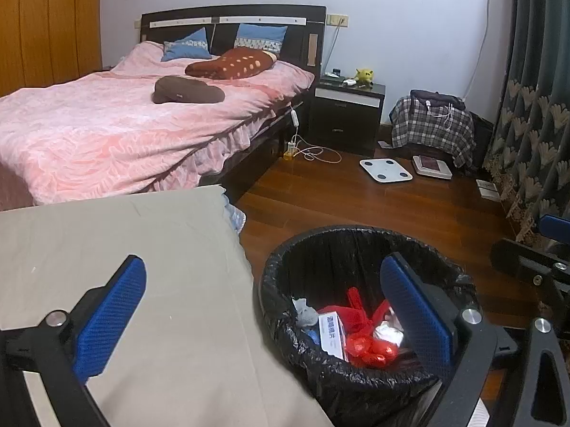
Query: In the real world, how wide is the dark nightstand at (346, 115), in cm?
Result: 48.7 centimetres
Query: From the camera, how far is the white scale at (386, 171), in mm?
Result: 1767 millimetres
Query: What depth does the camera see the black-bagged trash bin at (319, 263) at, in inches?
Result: 19.6 inches
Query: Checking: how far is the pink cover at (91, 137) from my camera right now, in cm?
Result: 79.6 centimetres
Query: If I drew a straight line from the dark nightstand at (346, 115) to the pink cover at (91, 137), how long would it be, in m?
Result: 1.594 metres
